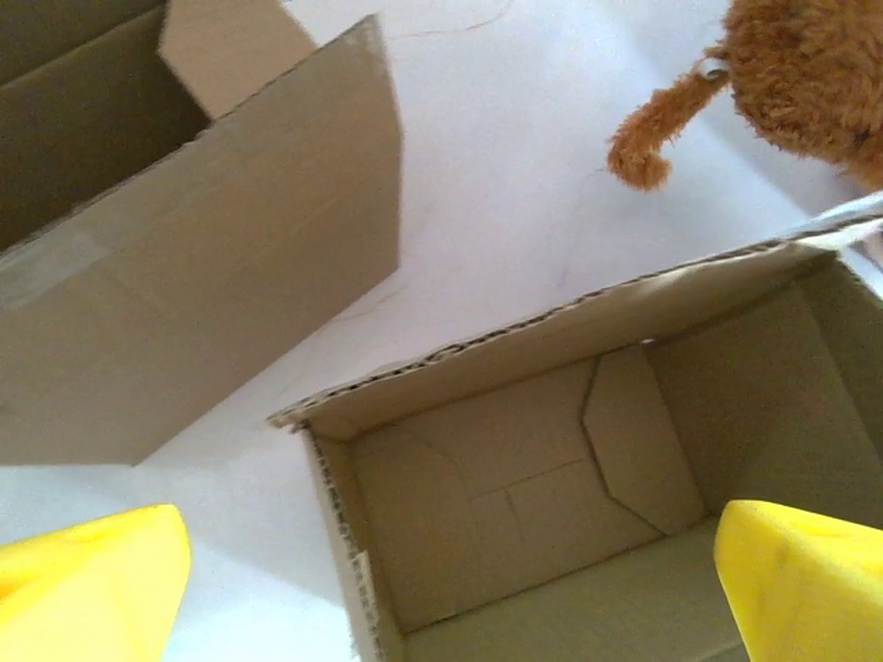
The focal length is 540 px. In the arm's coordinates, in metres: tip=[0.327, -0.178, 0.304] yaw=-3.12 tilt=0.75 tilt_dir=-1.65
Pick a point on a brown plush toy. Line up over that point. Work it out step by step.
Brown plush toy: at (802, 61)
Spot straight below the gripper: (413, 506)
Error right in the picture: about 0.183 m
Error up in the picture: about 0.204 m
Picture right, in the arm's axes = (cos(yaw), sin(yaw)) = (cos(-3.12), sin(-3.12)) = (-1.000, -0.022)
Picture up, in the arm's axes = (-sin(yaw), cos(yaw)) = (0.022, -1.000)
Move = error right * picture right + error up * picture up = 0.183 * (-1.000, -0.022) + 0.204 * (0.022, -1.000) = (-0.179, -0.208) m
Goal = tip + move = (0.327, -0.178) + (-0.179, -0.208) = (0.148, -0.386) m
Distance to move = sqrt((-0.179)^2 + (-0.208)^2) = 0.274 m
Lined up already (within 0.02 m)? 0.274 >= 0.02, so no
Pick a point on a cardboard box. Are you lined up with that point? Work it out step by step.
Cardboard box: at (215, 168)
Spot straight below the gripper: (413, 506)
Error right in the picture: about -0.074 m
Error up in the picture: about 0.116 m
Picture right, in the arm's axes = (cos(yaw), sin(yaw)) = (cos(-3.12), sin(-3.12)) = (-1.000, -0.022)
Picture up, in the arm's axes = (-sin(yaw), cos(yaw)) = (0.022, -1.000)
Move = error right * picture right + error up * picture up = -0.074 * (-1.000, -0.022) + 0.116 * (0.022, -1.000) = (0.077, -0.114) m
Goal = tip + move = (0.327, -0.178) + (0.077, -0.114) = (0.404, -0.292) m
Distance to move = sqrt(0.077^2 + (-0.114)^2) = 0.138 m
Lined up (within 0.02 m)? 0.138 >= 0.02, so no
